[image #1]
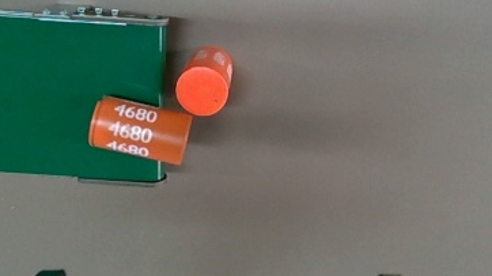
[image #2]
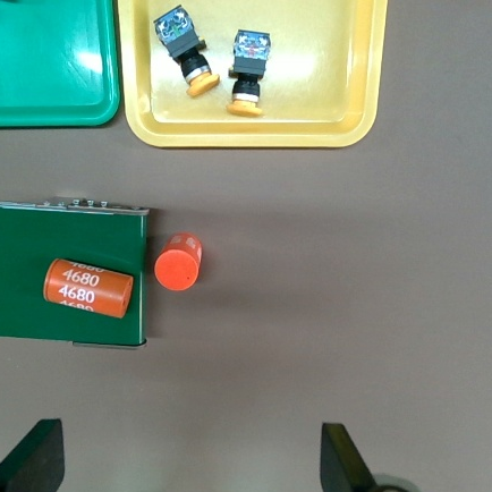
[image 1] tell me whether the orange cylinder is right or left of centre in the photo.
left
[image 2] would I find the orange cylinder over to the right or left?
left
